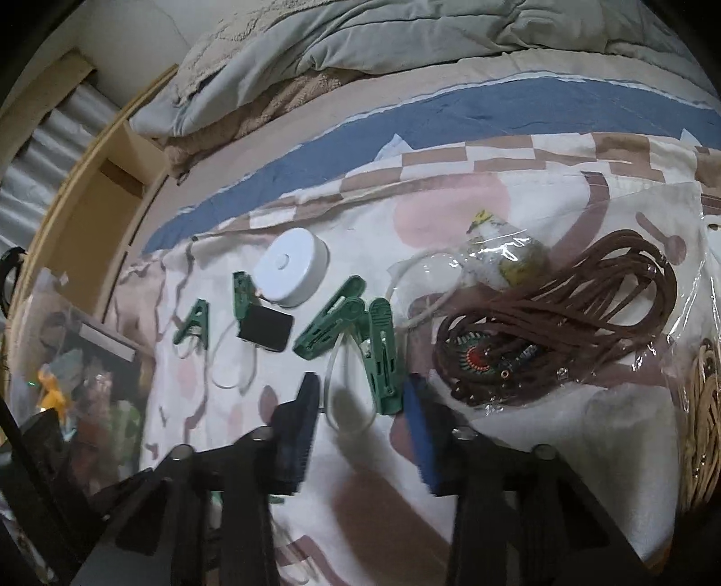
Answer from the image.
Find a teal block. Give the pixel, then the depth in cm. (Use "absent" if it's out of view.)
absent
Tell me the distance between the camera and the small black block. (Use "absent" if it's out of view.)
16 cm
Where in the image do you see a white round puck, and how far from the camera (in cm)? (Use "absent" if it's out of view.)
(291, 266), 16 cm
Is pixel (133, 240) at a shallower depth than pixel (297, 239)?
nope
